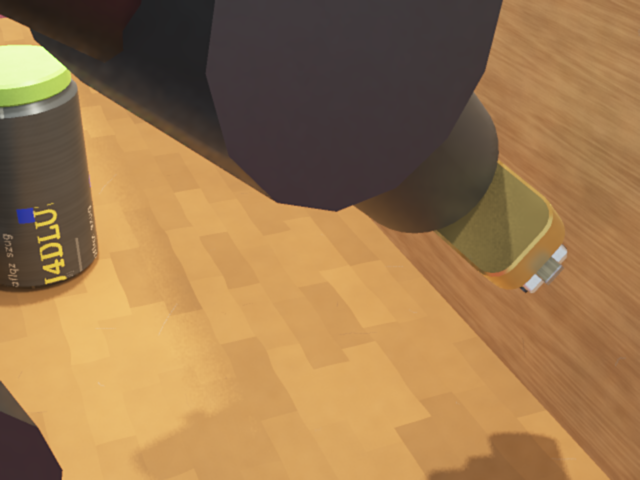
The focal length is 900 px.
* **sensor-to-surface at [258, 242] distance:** 70 centimeters
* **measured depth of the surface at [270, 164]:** 20 centimeters
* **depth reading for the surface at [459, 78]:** 23 centimeters
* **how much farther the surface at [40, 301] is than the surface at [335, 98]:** 42 centimeters
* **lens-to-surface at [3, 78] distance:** 57 centimeters
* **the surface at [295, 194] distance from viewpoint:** 21 centimeters
